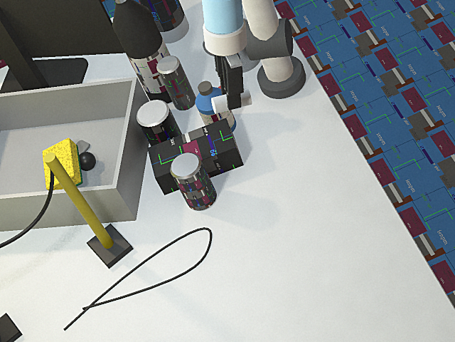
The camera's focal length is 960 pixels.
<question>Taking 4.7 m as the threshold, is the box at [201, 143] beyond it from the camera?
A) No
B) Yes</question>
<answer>A</answer>
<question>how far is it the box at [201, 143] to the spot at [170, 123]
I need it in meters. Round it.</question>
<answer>0.1 m</answer>
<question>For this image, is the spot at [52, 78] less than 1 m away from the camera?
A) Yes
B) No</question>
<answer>B</answer>
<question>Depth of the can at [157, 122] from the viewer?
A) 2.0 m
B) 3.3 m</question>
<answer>A</answer>
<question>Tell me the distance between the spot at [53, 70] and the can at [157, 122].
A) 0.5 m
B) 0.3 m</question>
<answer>A</answer>
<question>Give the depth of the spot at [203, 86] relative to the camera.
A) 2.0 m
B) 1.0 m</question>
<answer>A</answer>
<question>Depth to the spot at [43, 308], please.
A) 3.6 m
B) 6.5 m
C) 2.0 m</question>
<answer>C</answer>
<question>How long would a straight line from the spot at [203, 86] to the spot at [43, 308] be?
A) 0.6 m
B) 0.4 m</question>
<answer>A</answer>
